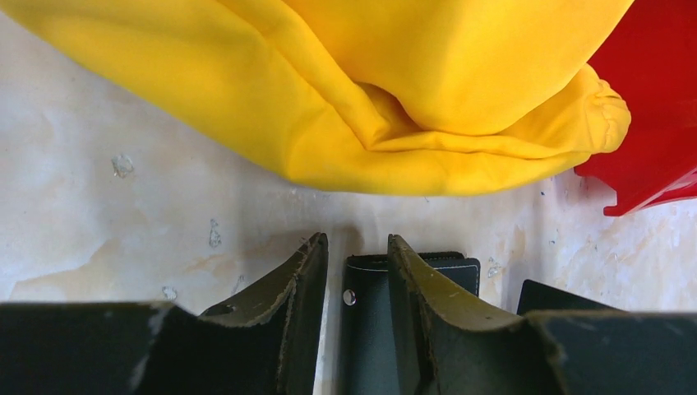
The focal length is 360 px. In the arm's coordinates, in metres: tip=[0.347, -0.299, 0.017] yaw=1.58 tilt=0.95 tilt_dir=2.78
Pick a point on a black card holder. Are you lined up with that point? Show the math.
Black card holder: at (366, 349)
Going straight down, the gripper lands at: (343, 240)
Gap right in the picture: about 0.005 m
Gap up in the picture: about -0.045 m
Picture right, in the arm's axes = (cos(yaw), sin(yaw)) = (cos(1.58), sin(1.58)) = (-0.009, 1.000)
Picture up, in the arm's axes = (-sin(yaw), cos(yaw)) = (-1.000, -0.009)
Move = gap right * picture right + gap up * picture up = 0.005 * (-0.009, 1.000) + (-0.045) * (-1.000, -0.009) = (0.045, 0.005) m
Goal = tip + move = (0.347, -0.299) + (0.045, 0.005) = (0.392, -0.294) m
Length of the move = sqrt(0.045^2 + 0.005^2) = 0.045 m
Lined up (within 0.02 m)? 0.045 >= 0.02, so no
